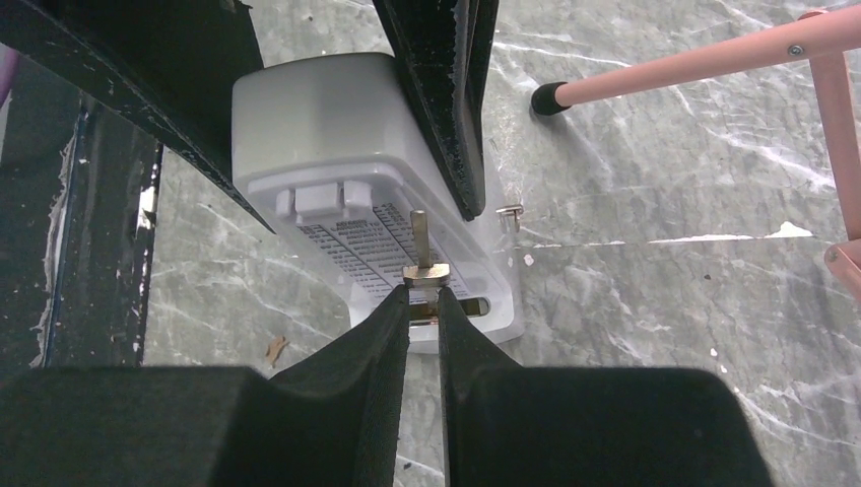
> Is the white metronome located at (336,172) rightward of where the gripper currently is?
No.
